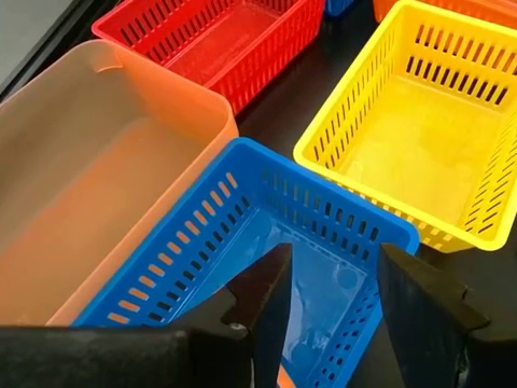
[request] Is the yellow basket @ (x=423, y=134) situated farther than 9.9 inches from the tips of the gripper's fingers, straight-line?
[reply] No
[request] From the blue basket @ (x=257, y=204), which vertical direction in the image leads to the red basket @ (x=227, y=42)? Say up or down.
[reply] up
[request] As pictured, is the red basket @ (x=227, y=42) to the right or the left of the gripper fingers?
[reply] left
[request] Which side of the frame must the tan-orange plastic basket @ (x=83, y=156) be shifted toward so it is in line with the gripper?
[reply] right
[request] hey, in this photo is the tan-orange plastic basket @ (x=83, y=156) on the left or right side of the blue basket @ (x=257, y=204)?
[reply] left
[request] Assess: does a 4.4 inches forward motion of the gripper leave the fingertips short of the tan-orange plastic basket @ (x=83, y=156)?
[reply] Yes
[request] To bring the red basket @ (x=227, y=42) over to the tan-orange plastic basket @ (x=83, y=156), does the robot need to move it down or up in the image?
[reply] down
